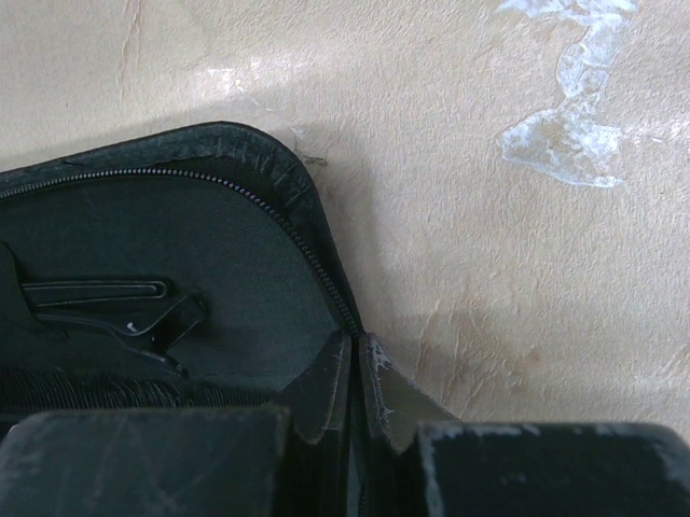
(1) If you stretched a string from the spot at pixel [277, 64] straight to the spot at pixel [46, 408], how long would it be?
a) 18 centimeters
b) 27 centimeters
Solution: a)
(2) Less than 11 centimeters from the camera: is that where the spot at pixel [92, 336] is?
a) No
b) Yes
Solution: a)
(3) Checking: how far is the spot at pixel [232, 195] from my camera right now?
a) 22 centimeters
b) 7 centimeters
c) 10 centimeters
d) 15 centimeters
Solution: d)
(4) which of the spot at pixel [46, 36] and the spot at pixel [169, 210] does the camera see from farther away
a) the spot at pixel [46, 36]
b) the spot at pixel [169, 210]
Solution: a)
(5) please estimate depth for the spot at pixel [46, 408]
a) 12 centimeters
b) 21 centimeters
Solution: b)
